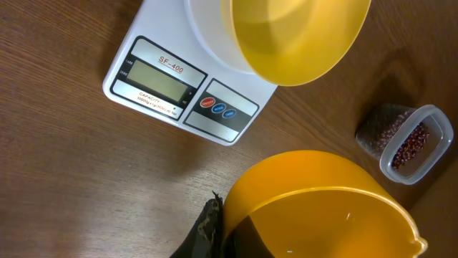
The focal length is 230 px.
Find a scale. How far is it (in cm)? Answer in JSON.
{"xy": [174, 79], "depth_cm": 20.9}
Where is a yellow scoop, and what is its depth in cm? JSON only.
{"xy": [295, 35], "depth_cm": 21.3}
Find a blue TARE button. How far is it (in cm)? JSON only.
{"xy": [230, 113], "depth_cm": 25.0}
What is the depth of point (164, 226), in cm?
31.0
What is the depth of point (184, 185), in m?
0.293
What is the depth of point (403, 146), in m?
0.398
